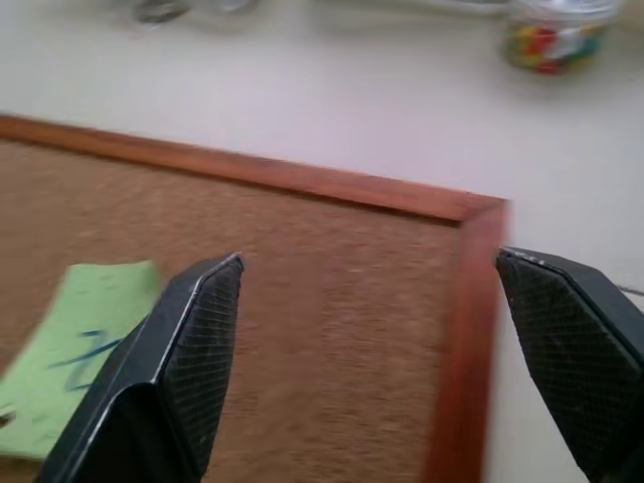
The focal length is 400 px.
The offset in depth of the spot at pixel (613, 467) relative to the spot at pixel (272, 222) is -12 centimeters.
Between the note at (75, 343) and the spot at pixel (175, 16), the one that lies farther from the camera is the spot at pixel (175, 16).
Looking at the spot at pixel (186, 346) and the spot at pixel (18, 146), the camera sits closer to the spot at pixel (186, 346).
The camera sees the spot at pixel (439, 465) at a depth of 12 centimeters.
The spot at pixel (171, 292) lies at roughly 7 centimeters from the camera.
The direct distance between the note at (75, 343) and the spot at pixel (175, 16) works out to 27 centimeters.
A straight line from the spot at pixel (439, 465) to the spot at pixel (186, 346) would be 10 centimeters long.
